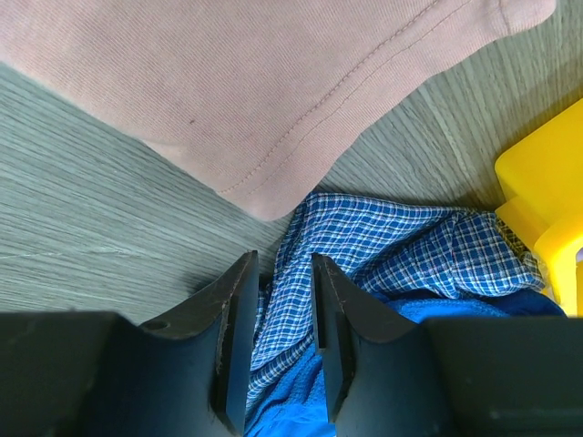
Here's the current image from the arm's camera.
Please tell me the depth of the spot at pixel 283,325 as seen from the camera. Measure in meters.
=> 0.201 meters.
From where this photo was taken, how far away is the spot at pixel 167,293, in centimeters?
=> 18.6 centimeters.
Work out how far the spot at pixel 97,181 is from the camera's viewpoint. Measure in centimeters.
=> 12.5 centimeters.
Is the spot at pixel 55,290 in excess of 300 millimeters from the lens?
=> No.
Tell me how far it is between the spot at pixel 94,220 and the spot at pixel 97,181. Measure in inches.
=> 0.8 inches.
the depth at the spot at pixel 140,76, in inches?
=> 3.9 inches.
